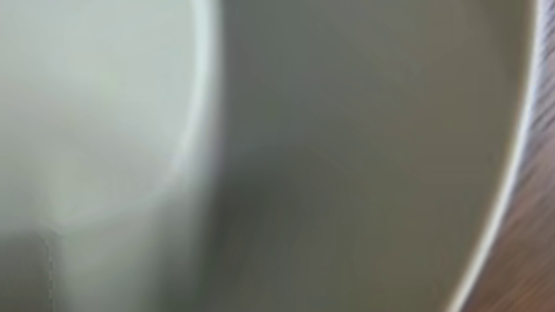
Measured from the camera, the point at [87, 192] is 13 centimetres away.
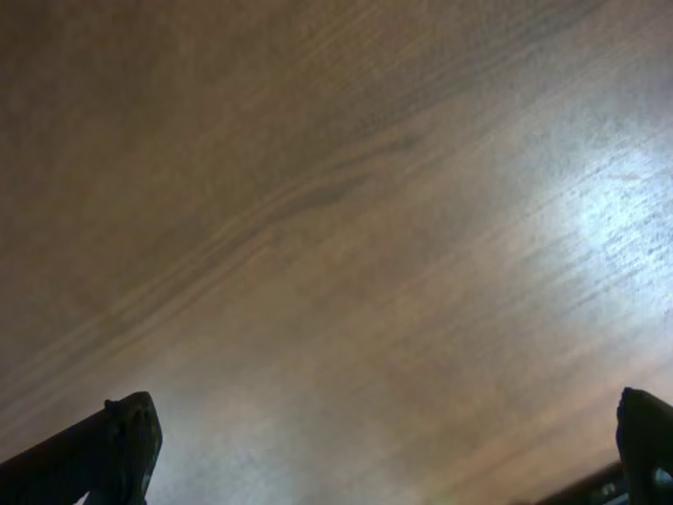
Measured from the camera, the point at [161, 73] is 23 centimetres away.
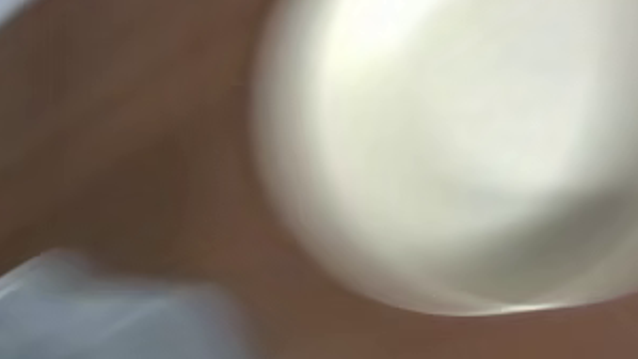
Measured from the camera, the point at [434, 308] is 36 centimetres away.
